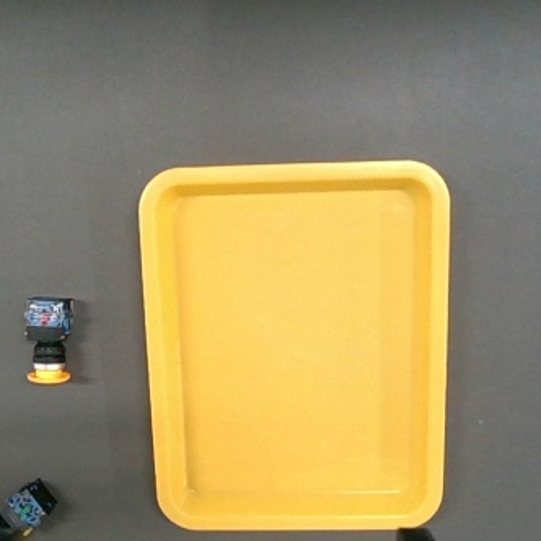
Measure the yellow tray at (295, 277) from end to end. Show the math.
True size: about 33.0 cm
Opposite edges: (294, 165), (294, 528)
Size in pixels = 528 - 165 = 363 px
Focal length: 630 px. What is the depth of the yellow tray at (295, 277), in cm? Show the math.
Distance = focal length * true size / size in pixels = 630 * 33.0 / 363 = 57.3 cm
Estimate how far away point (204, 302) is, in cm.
58.3
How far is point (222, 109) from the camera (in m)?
0.555
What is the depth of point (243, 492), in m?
0.614
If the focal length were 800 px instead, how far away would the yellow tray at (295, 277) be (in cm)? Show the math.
Distance = focal length * true size / size in pixels = 800 * 33.0 / 363 = 72.7 cm
